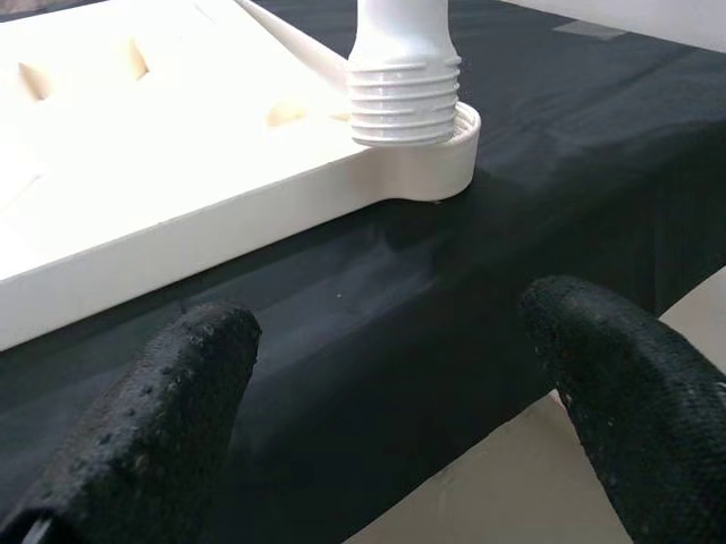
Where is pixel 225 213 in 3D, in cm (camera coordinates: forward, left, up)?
(21.3, 6.5, 2.7)

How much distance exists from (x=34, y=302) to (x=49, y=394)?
0.137 ft

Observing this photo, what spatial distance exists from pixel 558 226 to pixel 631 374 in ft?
0.60

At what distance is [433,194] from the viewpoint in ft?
0.82

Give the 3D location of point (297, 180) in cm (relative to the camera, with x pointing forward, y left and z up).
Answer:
(22.0, 3.3, 4.3)

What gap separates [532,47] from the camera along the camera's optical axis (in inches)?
16.36

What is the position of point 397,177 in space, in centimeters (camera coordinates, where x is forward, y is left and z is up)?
(24.4, -1.7, 5.0)

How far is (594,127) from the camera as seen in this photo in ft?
0.96

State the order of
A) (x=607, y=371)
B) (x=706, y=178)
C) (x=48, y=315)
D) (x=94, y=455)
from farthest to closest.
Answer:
(x=706, y=178)
(x=48, y=315)
(x=607, y=371)
(x=94, y=455)

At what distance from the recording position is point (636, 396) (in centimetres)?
6.9

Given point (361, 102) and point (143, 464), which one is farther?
point (361, 102)

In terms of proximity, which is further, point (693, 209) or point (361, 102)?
point (693, 209)

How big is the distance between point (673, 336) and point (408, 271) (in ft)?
0.48

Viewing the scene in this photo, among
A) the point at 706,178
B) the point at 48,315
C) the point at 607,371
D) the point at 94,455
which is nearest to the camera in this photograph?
the point at 94,455

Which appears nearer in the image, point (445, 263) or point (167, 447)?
point (167, 447)

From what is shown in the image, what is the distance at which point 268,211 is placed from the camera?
224 millimetres

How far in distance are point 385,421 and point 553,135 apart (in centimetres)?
20.6

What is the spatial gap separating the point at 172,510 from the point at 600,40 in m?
0.49

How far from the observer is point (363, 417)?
0.20 metres

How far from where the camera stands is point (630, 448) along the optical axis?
7.0 centimetres

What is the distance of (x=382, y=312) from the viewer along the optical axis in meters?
0.20

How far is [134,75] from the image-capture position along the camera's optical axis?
0.37 m

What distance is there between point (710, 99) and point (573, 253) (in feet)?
0.58
